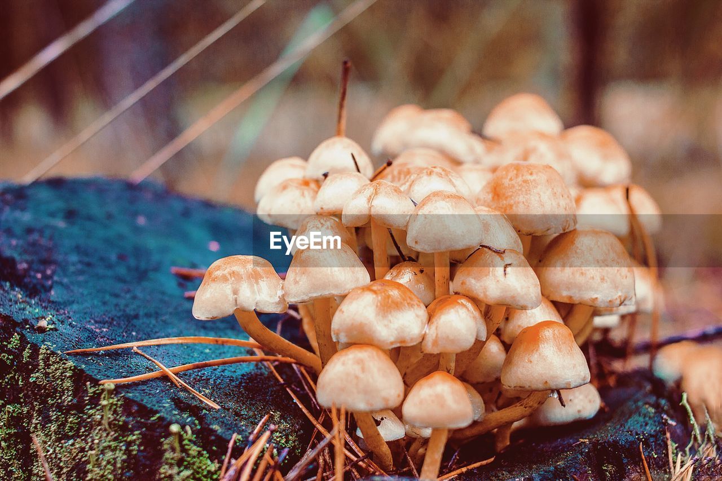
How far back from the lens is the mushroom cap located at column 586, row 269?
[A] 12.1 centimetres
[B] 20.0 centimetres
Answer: [B] 20.0 centimetres
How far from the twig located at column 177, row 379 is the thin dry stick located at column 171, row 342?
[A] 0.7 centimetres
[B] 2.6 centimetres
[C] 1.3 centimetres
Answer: [B] 2.6 centimetres
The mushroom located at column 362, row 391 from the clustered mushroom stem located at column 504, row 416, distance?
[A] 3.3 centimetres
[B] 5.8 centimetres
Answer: [B] 5.8 centimetres
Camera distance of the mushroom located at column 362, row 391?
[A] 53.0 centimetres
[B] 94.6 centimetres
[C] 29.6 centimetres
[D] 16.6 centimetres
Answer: [D] 16.6 centimetres
